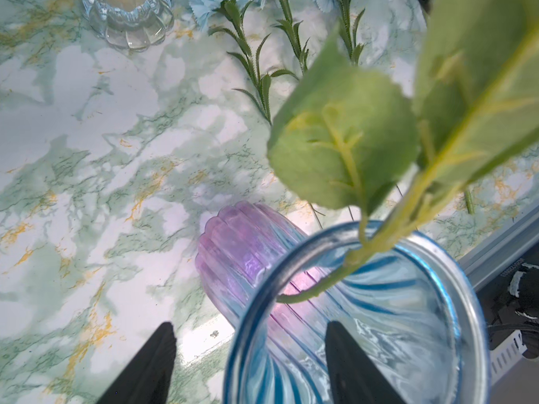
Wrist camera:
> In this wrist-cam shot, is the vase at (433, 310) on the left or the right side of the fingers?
right
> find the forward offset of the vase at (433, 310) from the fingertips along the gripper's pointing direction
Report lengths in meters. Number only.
0.019
